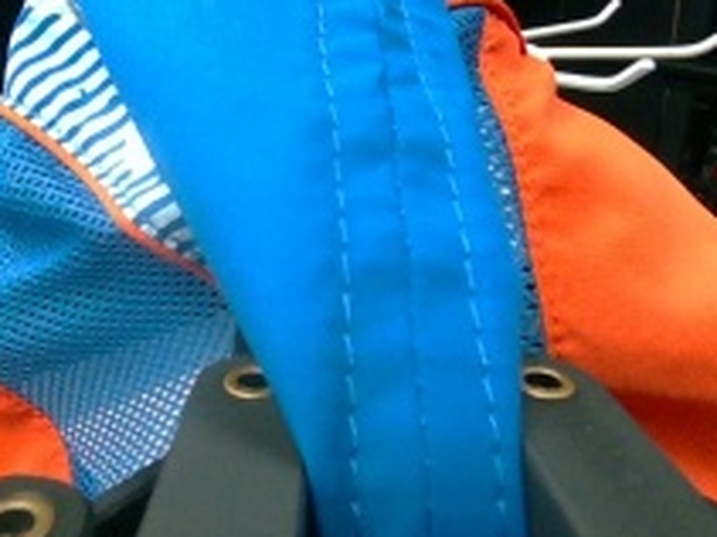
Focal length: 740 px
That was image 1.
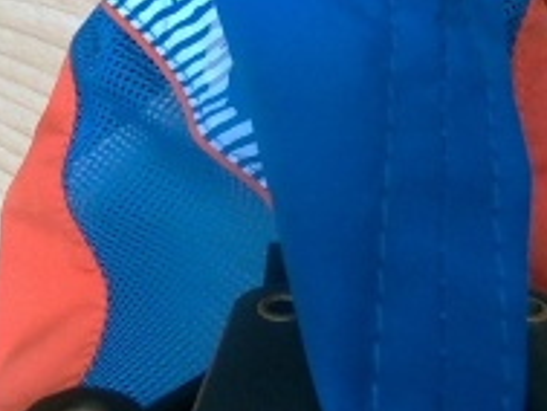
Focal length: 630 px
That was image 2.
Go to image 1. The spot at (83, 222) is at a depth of eleven centimetres.
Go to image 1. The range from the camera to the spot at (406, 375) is seven centimetres.
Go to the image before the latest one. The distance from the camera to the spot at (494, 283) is eight centimetres.
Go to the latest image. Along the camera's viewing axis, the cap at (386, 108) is seven centimetres out.
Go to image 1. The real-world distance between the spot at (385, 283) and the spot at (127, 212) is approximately five centimetres.
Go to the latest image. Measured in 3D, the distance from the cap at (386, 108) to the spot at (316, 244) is two centimetres.
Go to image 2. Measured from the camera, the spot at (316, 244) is seven centimetres away.
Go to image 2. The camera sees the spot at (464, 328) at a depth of seven centimetres.
